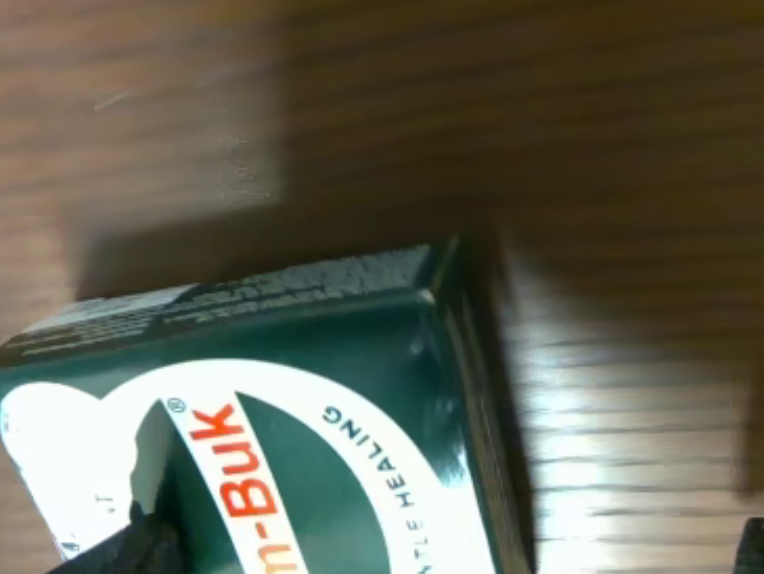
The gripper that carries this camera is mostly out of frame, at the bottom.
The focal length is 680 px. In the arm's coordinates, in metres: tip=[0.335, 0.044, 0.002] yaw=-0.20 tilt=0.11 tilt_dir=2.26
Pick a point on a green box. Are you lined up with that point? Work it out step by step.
Green box: pixel (264, 401)
Where the gripper would land: (455, 571)
Offset right in the picture ≈ -0.023 m
Offset up in the picture ≈ 0.028 m
Picture right, in the arm's axes = (cos(yaw), sin(yaw)) = (cos(-0.20), sin(-0.20)) = (0.980, -0.199)
Picture up, in the arm's axes = (-sin(yaw), cos(yaw)) = (0.199, 0.980)
Move = offset right * picture right + offset up * picture up = -0.023 * (0.980, -0.199) + 0.028 * (0.199, 0.980) = (-0.017, 0.032) m
Goal = tip + move = (0.335, 0.044) + (-0.017, 0.032) = (0.318, 0.076) m
Distance to move = sqrt((-0.017)^2 + 0.032^2) = 0.036 m
Lined up (within 0.02 m)? 0.036 >= 0.02, so no
